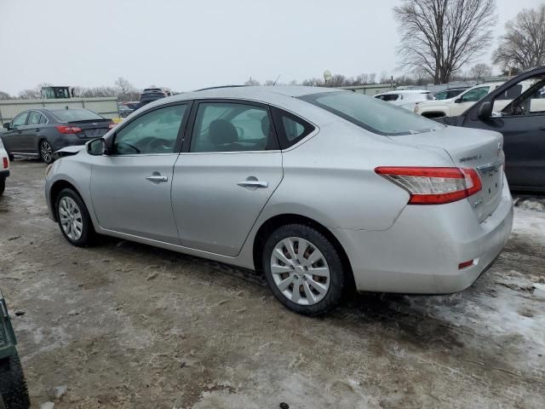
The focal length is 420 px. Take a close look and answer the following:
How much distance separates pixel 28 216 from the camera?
6.12 meters

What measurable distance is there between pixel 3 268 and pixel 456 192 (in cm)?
416

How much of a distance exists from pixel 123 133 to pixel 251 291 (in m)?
1.94

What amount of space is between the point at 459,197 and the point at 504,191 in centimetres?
103

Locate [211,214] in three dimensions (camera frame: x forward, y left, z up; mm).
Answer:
(3221, 467, -75)

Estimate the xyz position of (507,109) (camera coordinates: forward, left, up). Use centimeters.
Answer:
(552, -308, 125)

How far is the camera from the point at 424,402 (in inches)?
84.4

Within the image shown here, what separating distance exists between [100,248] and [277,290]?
245 centimetres

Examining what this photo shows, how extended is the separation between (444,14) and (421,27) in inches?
95.1

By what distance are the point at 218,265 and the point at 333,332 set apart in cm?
152

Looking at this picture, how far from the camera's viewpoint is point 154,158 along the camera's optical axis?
3.63 meters

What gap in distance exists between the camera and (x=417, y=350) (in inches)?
101

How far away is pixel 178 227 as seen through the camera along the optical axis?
3502mm

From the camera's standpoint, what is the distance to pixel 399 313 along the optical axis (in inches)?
118

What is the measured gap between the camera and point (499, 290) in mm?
3262

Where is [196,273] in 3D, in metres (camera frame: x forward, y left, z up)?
(3.84, 0.70, -0.63)

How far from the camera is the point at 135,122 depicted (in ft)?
12.8

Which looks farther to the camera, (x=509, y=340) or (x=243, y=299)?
(x=243, y=299)

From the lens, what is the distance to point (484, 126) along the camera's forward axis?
534 cm

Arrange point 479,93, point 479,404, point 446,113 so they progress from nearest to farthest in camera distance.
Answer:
point 479,404
point 446,113
point 479,93

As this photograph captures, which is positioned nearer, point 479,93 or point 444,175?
point 444,175

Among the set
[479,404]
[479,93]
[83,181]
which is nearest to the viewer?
[479,404]
